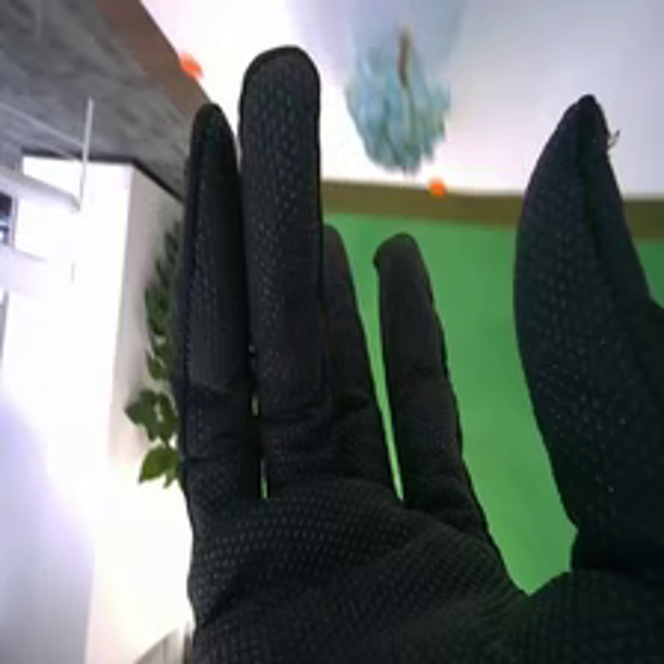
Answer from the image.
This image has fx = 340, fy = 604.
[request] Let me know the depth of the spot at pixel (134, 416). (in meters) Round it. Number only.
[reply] 2.6
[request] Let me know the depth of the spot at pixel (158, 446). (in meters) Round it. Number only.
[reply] 2.8
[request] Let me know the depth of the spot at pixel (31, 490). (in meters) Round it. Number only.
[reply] 2.5
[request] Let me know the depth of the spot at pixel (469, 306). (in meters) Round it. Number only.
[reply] 1.1
